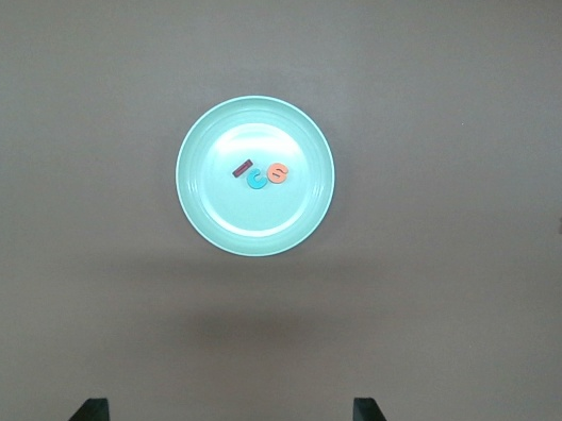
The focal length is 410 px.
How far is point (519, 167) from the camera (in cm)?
53.5
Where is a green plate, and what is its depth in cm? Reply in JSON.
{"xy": [247, 220], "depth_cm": 53.7}
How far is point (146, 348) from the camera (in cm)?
57.5
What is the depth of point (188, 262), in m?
0.55
